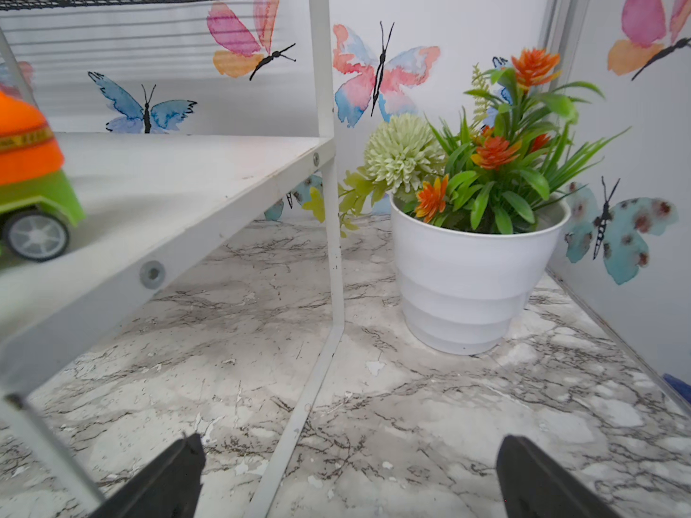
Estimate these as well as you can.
Looking down the gripper's axis, how far ahead of the tips is the potted plant? Tell me briefly.
142 millimeters ahead.
Please report the left/right offset of the potted plant from the gripper. Tell me briefly.
That's 88 millimeters to the right.
Measure how far the potted plant sits above or below the gripper's centerline in the wrist view. Tell me briefly.
31 millimeters up in the wrist view.
